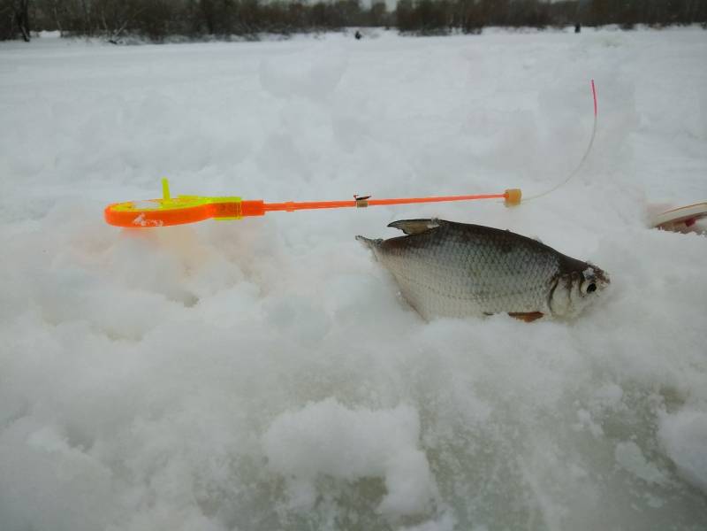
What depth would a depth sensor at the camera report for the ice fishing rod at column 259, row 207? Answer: 38.9cm
